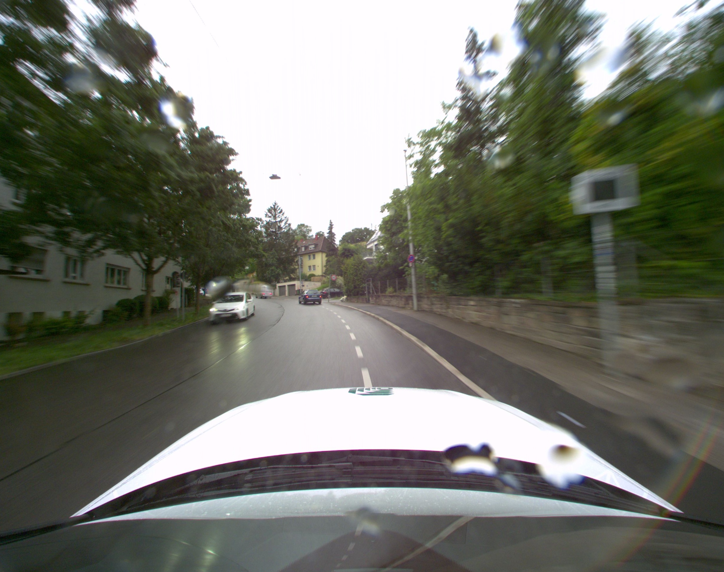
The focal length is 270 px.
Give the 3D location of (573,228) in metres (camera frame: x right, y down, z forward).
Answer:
(4.29, -1.15, 5.65)

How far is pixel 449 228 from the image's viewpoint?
8.38m

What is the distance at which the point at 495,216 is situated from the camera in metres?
6.47

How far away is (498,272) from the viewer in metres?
7.94

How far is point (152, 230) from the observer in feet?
34.3

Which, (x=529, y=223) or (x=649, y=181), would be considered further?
(x=529, y=223)

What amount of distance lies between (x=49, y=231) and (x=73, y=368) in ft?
13.6

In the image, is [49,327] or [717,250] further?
[49,327]

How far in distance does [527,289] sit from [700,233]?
2.97 m

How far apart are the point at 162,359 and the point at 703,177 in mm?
10991

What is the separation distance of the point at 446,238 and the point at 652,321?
585cm

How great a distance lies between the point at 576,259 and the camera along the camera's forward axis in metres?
5.13

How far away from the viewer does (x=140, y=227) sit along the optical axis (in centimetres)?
1020

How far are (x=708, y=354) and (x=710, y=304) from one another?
2.34 ft

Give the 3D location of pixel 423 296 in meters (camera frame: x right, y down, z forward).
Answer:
(2.80, 0.58, 13.43)

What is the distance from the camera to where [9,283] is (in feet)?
34.2

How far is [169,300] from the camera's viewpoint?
73.0 feet

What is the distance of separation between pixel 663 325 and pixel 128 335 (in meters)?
14.9

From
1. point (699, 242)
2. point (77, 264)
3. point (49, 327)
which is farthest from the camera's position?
point (77, 264)

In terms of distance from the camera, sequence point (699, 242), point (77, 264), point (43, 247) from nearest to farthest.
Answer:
point (699, 242) → point (43, 247) → point (77, 264)

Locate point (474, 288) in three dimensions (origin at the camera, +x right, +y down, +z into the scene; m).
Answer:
(3.49, 0.12, 8.79)

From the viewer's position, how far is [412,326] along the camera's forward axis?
8.98 metres

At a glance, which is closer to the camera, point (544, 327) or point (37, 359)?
point (544, 327)
